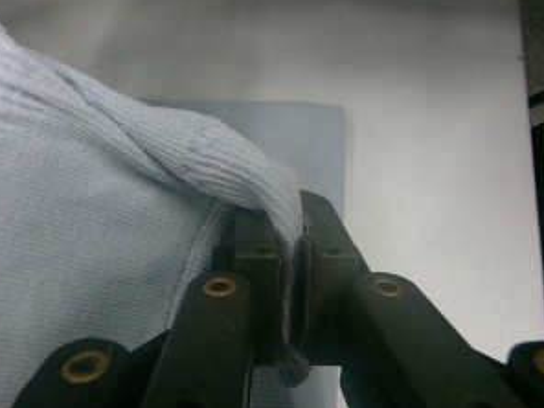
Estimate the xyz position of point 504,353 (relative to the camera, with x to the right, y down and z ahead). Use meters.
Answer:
(0.079, 0.051, 0.140)

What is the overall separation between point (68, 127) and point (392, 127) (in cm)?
12.2

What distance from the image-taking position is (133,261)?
12.5 cm

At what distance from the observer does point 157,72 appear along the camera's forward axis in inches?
6.95

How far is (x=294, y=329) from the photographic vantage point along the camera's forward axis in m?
0.088

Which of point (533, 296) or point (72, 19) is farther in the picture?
point (72, 19)

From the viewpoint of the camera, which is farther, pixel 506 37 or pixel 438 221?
pixel 506 37

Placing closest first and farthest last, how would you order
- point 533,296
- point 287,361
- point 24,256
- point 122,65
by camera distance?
point 287,361
point 24,256
point 533,296
point 122,65

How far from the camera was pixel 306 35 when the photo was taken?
0.598ft

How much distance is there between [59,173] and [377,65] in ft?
0.444

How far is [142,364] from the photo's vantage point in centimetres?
6.3

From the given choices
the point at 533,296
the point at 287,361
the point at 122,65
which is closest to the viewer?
the point at 287,361

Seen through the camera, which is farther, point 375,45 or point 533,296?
point 375,45

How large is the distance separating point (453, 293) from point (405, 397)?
10.4cm

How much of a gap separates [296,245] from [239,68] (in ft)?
0.362

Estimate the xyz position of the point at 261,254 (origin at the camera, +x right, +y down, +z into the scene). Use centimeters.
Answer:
(-0.2, 1.0, 8.1)

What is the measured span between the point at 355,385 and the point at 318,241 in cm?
2.9

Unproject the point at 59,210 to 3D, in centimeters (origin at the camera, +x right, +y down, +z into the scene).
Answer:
(-6.4, 0.2, 11.5)

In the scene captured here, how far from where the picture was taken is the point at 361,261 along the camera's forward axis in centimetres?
8.2

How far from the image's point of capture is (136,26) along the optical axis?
0.185 meters

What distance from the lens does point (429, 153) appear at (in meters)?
0.164

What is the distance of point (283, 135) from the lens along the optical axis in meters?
0.161
